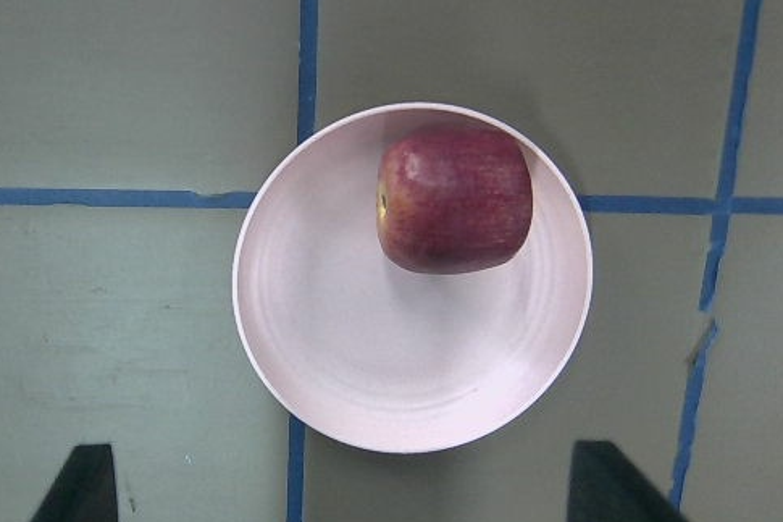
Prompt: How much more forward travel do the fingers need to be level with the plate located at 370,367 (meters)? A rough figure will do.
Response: 0.28 meters

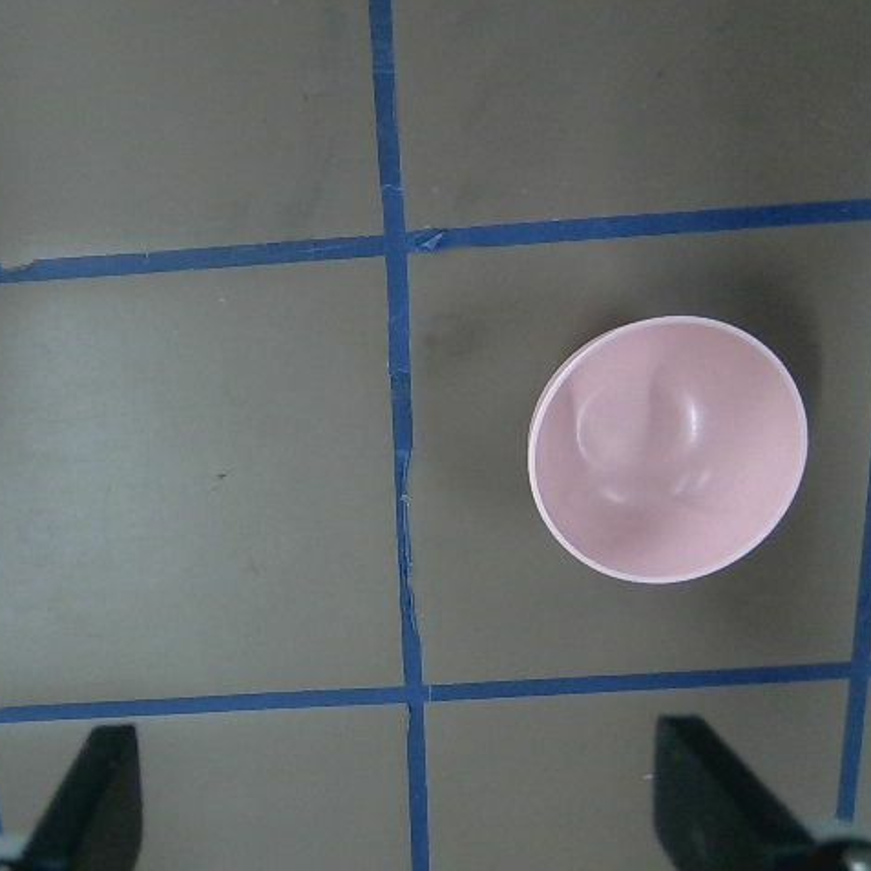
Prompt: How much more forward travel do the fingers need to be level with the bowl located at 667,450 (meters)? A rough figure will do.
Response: 0.26 meters

